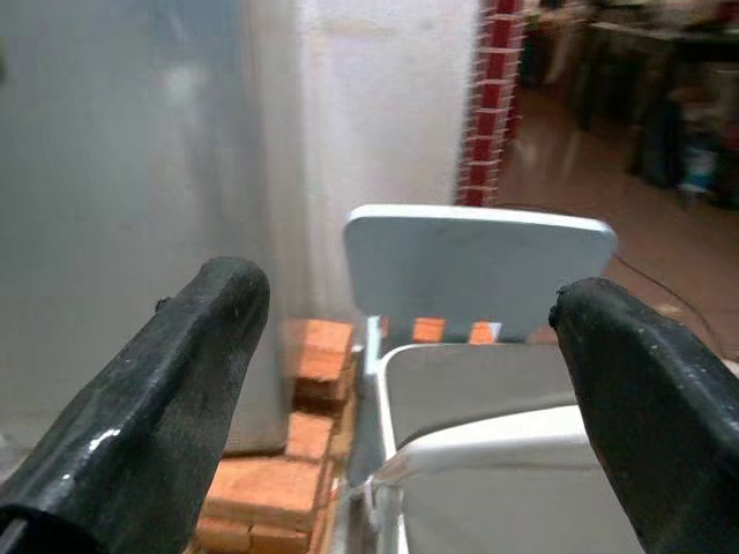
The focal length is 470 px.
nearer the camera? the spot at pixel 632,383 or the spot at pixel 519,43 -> The spot at pixel 632,383
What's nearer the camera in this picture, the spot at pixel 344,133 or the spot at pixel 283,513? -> The spot at pixel 283,513
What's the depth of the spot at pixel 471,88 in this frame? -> 807 mm
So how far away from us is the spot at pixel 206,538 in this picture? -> 776 mm
